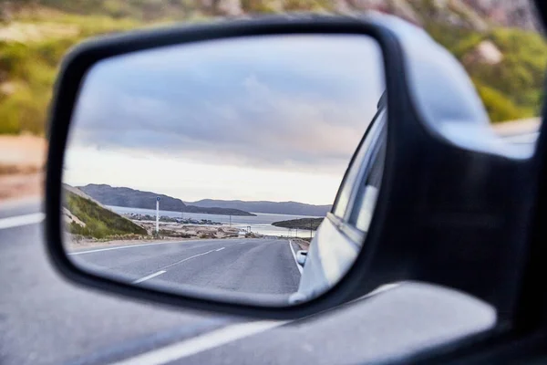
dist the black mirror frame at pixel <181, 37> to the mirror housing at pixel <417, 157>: 0.175 m
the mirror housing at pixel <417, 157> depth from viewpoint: 0.381 m
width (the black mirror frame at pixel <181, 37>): 0.196 m
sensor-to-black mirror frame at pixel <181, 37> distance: 0.493 m
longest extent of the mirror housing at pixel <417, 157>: 0.217 m
